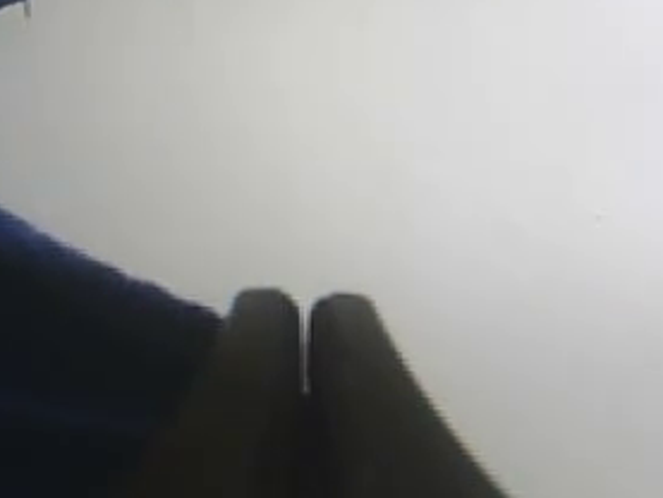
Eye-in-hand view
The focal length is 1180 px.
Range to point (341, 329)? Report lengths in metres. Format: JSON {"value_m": 0.109}
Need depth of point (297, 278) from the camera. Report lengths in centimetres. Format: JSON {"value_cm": 34.6}
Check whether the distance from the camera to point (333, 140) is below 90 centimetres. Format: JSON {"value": true}
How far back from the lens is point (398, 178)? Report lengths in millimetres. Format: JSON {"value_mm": 372}
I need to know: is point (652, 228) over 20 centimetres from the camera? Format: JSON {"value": true}
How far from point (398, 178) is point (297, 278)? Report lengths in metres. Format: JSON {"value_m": 0.051}
